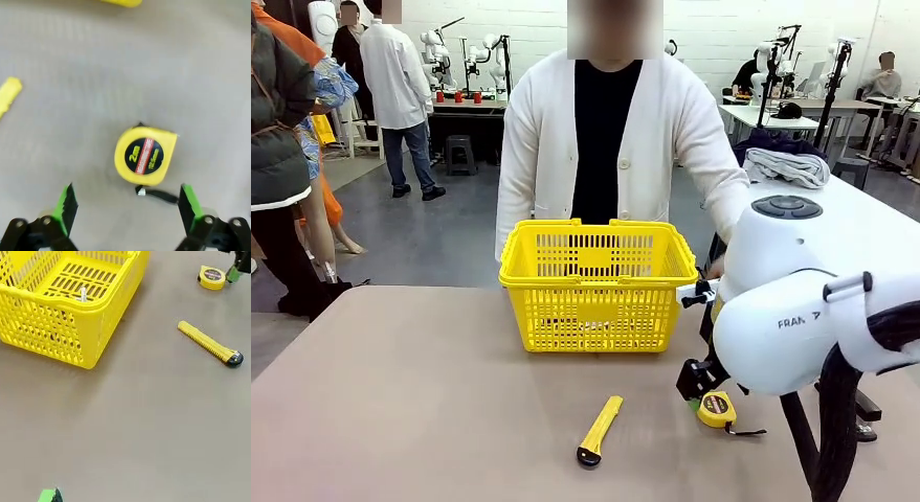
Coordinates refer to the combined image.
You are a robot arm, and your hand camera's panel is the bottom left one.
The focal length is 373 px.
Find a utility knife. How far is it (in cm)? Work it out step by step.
Position in the image: (209, 344)
Edges: (178, 327), (241, 363)
Size in pixels = √((241 - 178)² + (363 - 327)²) = 73 px
Actual size ≈ 13.8 cm
Depth = focal length × actual size / size in pixels = 373 × 13.8 / 73 = 70.5 cm
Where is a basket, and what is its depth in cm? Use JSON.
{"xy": [65, 267], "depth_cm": 79.1}
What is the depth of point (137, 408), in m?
0.60
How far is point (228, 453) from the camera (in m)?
0.57
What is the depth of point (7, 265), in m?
0.61
